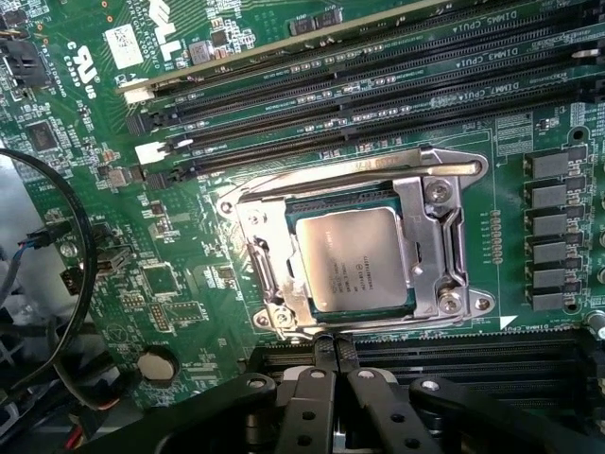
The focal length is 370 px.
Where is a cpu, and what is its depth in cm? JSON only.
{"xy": [352, 256], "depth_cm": 14.4}
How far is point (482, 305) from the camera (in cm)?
15.0
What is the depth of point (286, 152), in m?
0.138
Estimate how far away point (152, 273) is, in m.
0.177
